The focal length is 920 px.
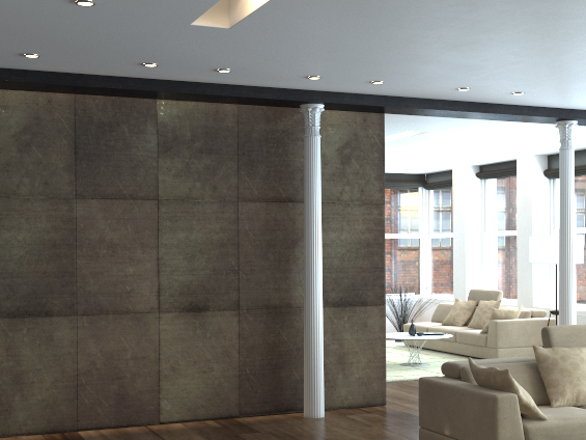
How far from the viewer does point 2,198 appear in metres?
7.74

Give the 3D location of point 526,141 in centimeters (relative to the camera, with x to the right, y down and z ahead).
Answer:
(314, -105, 1234)

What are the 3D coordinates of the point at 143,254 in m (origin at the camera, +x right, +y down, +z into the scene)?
(-1.32, 0.31, 8.18)

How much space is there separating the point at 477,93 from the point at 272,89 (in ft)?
6.36

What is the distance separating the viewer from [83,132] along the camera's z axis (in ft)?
26.3

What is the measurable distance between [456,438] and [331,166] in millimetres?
3367

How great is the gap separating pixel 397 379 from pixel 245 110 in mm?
3988

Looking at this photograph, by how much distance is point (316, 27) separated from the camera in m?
6.06

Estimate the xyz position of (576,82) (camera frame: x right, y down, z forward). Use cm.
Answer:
(247, -120, 803)

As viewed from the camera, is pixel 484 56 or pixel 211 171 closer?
pixel 484 56

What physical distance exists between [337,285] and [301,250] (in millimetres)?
511

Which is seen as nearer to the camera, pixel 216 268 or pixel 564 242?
pixel 216 268

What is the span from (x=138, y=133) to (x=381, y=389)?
135 inches

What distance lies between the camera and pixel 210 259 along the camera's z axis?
8403mm

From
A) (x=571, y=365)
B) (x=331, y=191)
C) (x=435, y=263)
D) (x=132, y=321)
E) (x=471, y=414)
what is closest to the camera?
(x=471, y=414)

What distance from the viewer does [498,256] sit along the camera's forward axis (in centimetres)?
1532

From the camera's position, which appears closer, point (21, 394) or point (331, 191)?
point (21, 394)

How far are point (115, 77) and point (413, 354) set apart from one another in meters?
6.23

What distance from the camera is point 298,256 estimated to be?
8.74 metres

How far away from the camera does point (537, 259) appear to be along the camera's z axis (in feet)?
38.9

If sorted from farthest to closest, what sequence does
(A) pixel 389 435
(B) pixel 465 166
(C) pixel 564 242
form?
(B) pixel 465 166 → (C) pixel 564 242 → (A) pixel 389 435

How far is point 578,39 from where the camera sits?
642 cm

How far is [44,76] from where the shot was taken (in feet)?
24.5
